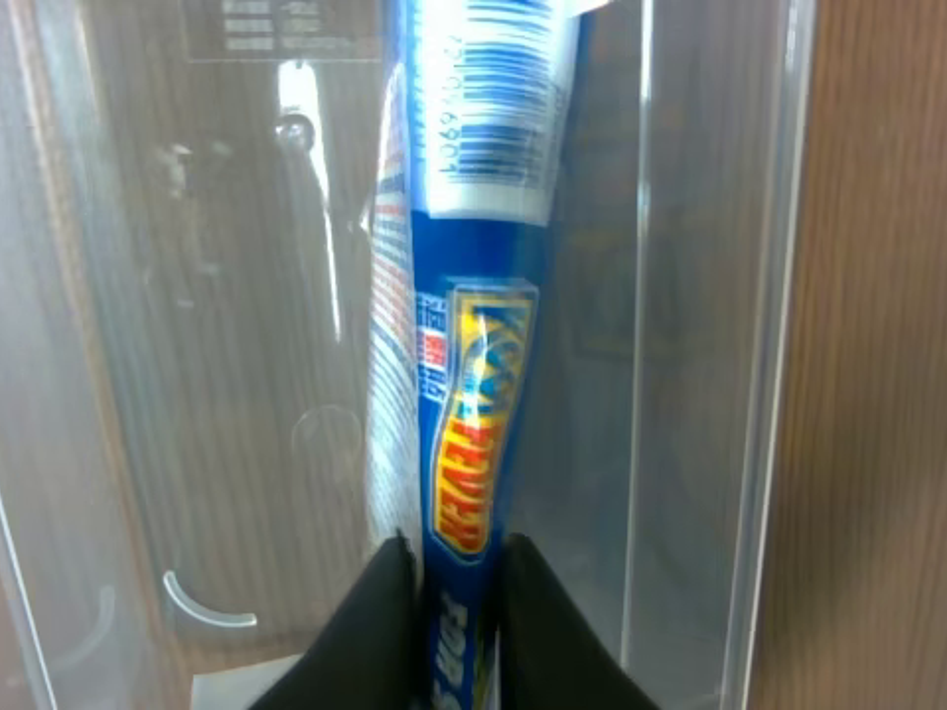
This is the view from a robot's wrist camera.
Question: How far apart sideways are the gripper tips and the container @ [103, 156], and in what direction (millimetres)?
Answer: left by 86 mm

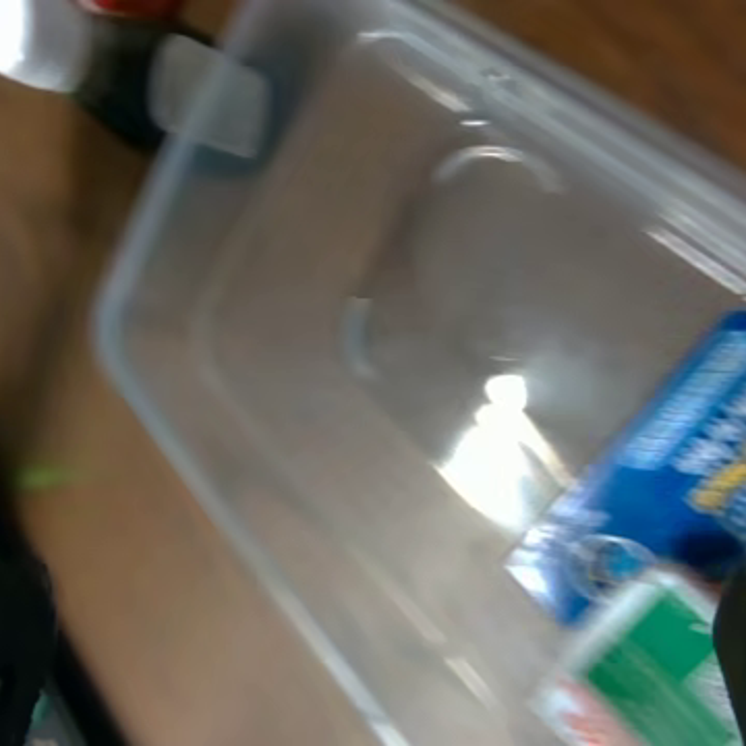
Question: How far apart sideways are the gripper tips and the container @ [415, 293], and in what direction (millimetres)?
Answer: right by 11 mm

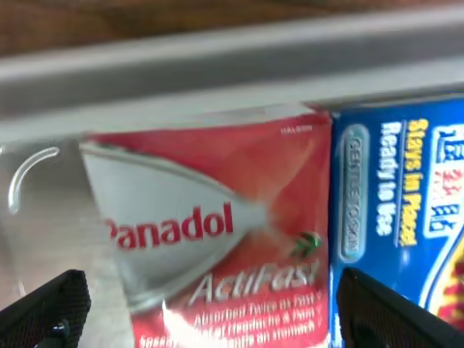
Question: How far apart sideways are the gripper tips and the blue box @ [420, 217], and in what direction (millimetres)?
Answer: right by 71 mm

